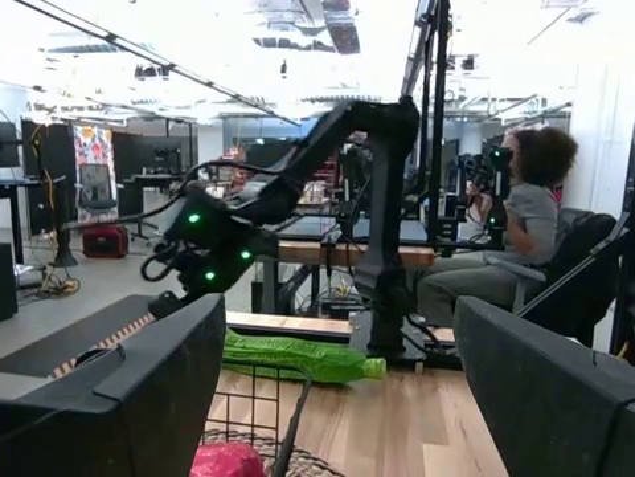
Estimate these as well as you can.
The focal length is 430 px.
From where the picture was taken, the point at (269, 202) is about 53.7cm away.
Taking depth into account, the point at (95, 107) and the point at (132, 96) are 50.9cm apart.
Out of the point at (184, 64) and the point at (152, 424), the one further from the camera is the point at (184, 64).
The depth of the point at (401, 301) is 69.3cm.
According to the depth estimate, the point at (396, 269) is 66.9cm from the camera.
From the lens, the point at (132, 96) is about 518.0cm away.
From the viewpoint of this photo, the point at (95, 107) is 523.8cm away.
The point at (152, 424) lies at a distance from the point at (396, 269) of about 62.1cm.
